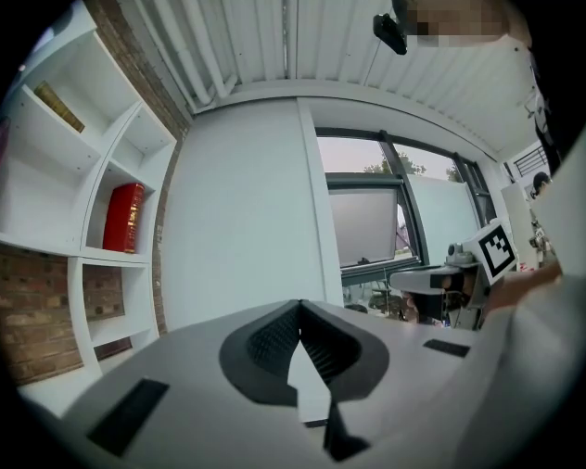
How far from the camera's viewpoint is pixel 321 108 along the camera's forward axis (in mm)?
1071

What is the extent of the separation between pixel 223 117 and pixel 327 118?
1012mm

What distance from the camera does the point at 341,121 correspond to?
1204mm

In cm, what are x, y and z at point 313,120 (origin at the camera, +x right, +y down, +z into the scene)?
(20.8, -117.8, 118.9)

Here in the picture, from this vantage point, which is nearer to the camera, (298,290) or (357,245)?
(298,290)

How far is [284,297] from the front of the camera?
70.3 centimetres

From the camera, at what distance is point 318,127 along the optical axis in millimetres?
1275

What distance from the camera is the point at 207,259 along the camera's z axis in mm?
739

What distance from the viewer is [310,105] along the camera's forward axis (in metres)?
1.04

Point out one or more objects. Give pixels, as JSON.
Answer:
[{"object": "red book", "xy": [123, 217]}]

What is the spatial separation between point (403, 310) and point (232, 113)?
2380mm

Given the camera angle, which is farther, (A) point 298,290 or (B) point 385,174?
(B) point 385,174

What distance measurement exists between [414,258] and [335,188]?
955 mm

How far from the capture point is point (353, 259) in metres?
1.28

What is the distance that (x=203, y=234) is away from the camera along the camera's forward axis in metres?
0.77

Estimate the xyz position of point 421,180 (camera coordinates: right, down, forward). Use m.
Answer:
(1.458, -0.620, 1.188)

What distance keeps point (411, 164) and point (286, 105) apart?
1.51 metres

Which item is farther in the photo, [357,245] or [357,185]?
[357,245]
